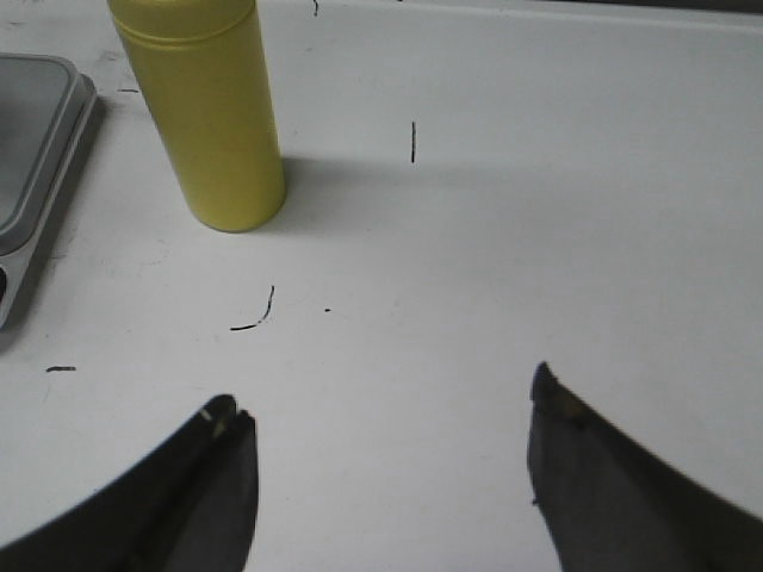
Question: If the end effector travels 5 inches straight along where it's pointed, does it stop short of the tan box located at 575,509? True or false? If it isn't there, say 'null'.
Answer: null

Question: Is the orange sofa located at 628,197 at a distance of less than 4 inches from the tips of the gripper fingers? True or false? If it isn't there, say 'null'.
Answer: null

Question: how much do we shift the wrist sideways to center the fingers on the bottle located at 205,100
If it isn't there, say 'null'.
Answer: It comes to 3.3 inches left.

